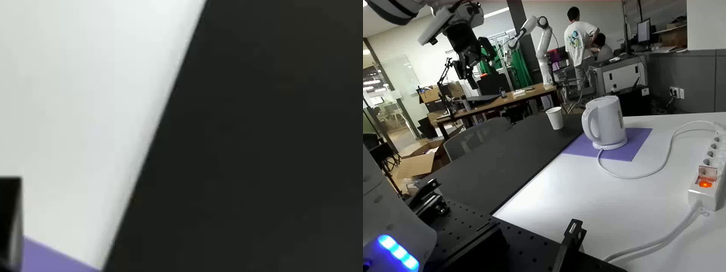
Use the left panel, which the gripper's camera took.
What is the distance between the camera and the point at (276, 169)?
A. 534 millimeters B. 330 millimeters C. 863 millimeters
A. 534 millimeters
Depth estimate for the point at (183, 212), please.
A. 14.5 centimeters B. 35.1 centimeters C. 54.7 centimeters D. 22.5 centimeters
C. 54.7 centimeters
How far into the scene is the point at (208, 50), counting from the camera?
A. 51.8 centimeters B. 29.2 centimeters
A. 51.8 centimeters
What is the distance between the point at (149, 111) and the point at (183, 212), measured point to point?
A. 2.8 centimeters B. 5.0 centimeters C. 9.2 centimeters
C. 9.2 centimeters
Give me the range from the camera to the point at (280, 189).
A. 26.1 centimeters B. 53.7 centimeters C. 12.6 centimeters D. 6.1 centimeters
B. 53.7 centimeters
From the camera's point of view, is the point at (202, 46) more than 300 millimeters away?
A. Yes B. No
A. Yes
